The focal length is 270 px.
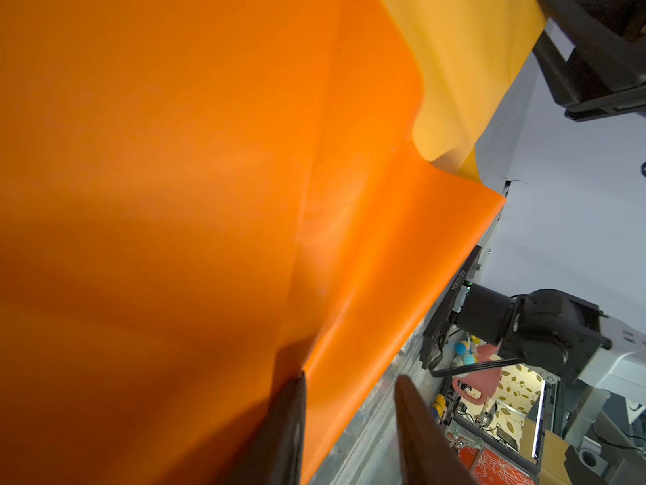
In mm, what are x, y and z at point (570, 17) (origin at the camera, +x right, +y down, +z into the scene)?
(147, -125, 148)

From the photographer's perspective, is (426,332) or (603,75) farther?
(426,332)

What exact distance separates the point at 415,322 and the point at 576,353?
27.4 centimetres

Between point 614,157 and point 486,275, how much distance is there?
33.8 centimetres

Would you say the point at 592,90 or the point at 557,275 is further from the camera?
the point at 557,275

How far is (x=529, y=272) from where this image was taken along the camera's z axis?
0.59m

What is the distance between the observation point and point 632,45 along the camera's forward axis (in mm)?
139

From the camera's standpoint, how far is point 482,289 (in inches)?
13.39

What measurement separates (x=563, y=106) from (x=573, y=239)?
468mm

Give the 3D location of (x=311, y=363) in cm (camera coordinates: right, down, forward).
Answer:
(-0.4, 4.3, 10.4)

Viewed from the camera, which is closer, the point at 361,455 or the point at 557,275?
the point at 361,455

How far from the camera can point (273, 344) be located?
3.41 inches

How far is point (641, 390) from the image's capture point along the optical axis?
24.3 centimetres

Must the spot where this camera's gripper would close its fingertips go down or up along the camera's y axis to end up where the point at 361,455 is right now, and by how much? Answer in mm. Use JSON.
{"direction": "down", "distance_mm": 117}

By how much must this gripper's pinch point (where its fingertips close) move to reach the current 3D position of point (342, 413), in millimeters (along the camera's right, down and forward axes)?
(2, 14, 15)

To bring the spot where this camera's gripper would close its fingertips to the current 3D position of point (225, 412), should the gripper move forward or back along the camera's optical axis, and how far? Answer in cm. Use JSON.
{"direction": "back", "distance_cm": 1.9}

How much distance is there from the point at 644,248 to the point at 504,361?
400 millimetres

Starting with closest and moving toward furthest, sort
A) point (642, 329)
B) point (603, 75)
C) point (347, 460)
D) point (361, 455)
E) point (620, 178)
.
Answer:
1. point (603, 75)
2. point (347, 460)
3. point (361, 455)
4. point (620, 178)
5. point (642, 329)

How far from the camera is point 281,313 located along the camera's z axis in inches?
3.42

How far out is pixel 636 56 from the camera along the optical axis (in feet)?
0.45

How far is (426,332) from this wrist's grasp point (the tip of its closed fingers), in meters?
0.24

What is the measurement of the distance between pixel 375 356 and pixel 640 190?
60.6cm

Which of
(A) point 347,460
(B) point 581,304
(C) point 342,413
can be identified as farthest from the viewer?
(B) point 581,304

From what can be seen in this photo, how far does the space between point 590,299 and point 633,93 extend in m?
0.58

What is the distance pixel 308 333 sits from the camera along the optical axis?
0.10 metres

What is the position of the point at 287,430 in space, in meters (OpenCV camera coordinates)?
(-0.009, 0.046, 0.073)

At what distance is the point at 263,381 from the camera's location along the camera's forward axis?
3.31 inches
